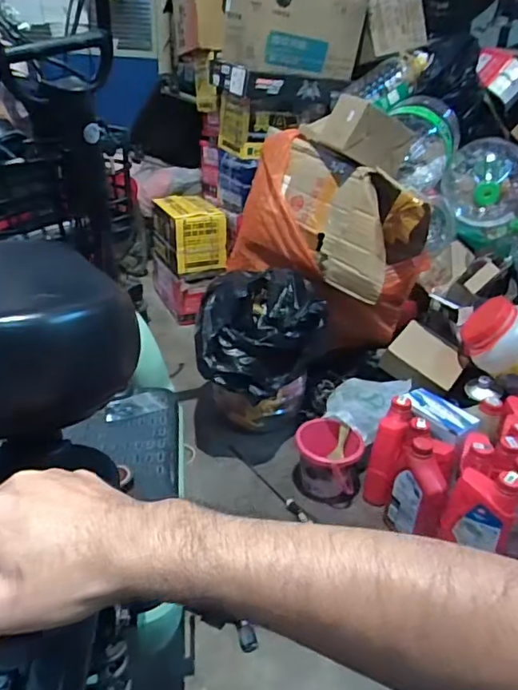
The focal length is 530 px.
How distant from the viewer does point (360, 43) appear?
6.374ft

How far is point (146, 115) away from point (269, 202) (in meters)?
1.264

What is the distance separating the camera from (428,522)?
106.8cm

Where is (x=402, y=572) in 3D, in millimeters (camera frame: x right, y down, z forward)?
(67, 106, 245)

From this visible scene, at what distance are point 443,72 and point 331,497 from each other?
5.421 ft

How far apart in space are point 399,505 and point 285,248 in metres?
0.739

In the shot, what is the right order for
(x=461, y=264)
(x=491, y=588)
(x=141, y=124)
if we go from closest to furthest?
(x=491, y=588) → (x=461, y=264) → (x=141, y=124)

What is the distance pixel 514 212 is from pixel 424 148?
0.377 m

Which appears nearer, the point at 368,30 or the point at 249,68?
the point at 249,68

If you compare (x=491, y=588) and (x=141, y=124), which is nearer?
(x=491, y=588)

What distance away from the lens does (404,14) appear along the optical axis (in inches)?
77.66

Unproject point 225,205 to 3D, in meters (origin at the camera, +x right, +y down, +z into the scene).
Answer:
(-0.132, -0.555, 2.097)

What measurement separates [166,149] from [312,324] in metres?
1.634

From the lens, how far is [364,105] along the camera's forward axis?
4.112 feet

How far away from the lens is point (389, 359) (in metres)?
1.411

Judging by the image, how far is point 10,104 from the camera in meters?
0.888

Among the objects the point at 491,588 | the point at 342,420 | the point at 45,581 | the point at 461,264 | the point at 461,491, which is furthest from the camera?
the point at 461,264

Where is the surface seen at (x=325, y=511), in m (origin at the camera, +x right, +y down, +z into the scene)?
(0.151, 0.378, 1.197)

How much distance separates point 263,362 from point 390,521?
455 mm

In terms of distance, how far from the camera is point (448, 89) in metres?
2.041

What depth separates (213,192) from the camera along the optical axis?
2.353 metres

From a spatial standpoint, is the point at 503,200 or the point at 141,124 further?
the point at 141,124

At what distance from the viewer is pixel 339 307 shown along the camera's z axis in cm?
144.1
